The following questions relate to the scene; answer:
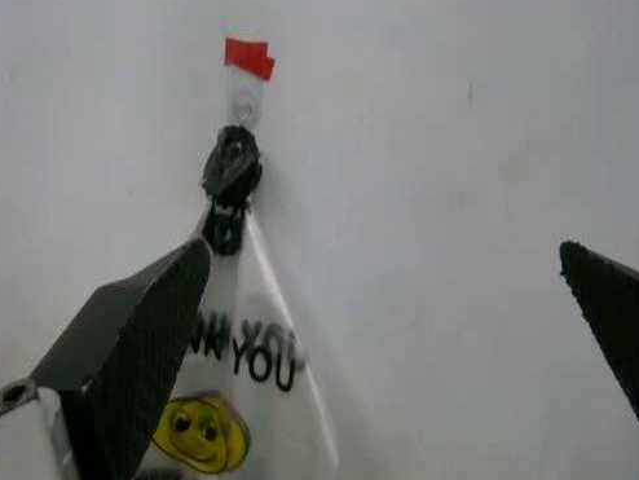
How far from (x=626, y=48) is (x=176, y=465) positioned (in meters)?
0.647

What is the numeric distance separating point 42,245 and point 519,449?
0.602m

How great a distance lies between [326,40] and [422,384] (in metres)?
0.325

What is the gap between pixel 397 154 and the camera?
1.624ft

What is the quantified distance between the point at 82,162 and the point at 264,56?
9.50 inches

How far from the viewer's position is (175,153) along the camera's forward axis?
515mm

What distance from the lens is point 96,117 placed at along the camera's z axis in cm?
52.2

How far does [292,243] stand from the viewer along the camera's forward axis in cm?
50.3

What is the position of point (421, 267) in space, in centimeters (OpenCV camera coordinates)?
(12.0, 2.4, 49.2)

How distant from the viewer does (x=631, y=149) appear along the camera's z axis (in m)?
0.477

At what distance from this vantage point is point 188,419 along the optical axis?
19.72 inches

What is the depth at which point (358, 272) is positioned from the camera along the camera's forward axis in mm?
497

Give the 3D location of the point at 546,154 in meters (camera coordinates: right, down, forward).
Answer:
(0.267, -0.075, 0.484)

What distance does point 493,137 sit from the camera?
488 millimetres

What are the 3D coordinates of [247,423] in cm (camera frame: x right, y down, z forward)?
(-7.9, 15.3, 47.0)

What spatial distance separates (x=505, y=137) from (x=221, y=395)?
1.316 ft

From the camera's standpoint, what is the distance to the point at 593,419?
18.79 inches

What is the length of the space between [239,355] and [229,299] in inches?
2.04
